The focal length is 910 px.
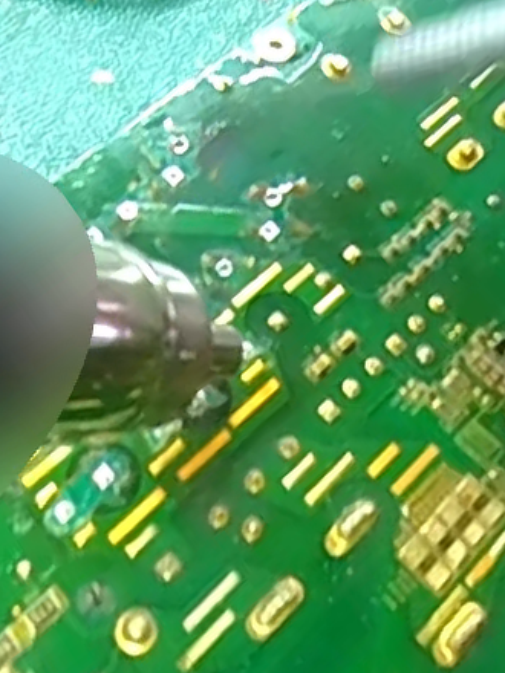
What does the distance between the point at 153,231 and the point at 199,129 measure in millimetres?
24

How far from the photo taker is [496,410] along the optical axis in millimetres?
145

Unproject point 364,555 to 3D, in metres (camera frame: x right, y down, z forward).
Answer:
(0.016, 0.031, 0.133)

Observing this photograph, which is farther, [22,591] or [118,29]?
[118,29]

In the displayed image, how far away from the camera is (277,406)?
0.14m

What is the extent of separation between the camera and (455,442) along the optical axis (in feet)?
0.47

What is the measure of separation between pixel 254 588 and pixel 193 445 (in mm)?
22

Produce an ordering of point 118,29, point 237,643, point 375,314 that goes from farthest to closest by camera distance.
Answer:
point 118,29, point 375,314, point 237,643

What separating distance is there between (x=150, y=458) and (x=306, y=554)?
26mm

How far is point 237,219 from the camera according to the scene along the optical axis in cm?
15.6

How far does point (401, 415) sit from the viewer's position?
14.4cm

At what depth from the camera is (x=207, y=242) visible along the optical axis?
0.505 ft

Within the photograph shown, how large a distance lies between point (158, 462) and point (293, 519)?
0.02 meters

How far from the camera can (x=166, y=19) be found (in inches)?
8.80

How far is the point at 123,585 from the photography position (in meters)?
0.13

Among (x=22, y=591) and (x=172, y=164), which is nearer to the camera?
(x=22, y=591)

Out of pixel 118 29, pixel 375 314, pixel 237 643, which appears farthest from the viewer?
pixel 118 29

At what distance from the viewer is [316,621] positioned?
0.13 m

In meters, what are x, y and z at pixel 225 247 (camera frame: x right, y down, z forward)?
(-0.005, -0.015, 0.154)

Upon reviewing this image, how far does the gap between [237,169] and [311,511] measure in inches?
2.42

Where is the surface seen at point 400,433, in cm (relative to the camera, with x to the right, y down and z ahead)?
(2.2, 1.5, 14.2)

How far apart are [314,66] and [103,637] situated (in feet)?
0.36

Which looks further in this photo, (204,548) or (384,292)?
(384,292)
